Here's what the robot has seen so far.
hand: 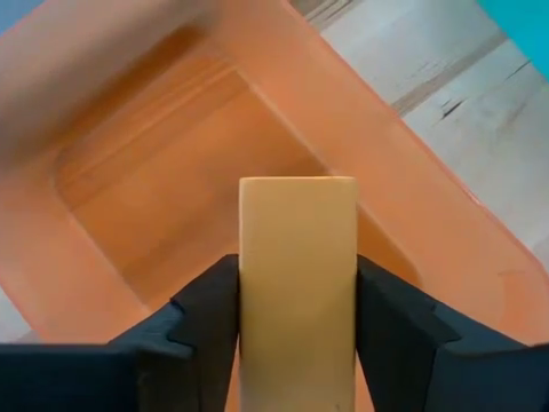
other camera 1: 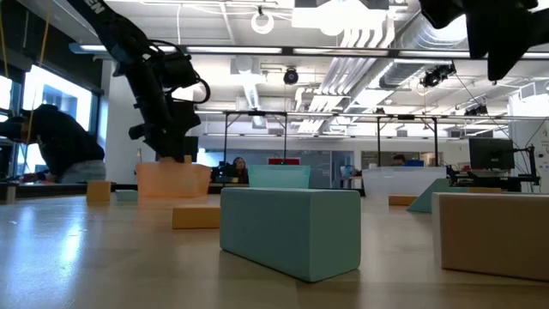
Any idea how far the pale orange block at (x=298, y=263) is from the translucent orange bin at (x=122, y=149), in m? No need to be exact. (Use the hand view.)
about 0.13 m
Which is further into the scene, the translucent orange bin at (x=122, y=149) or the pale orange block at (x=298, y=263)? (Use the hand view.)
the translucent orange bin
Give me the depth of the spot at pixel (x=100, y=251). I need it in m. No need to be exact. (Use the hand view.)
about 0.17 m
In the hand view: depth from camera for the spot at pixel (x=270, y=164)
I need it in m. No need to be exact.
about 0.18 m
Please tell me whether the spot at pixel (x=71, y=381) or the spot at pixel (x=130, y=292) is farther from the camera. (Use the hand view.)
the spot at pixel (x=130, y=292)
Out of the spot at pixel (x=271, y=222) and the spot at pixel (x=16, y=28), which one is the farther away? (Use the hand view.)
the spot at pixel (x=16, y=28)
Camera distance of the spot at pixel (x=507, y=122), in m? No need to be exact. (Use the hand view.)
about 0.19 m
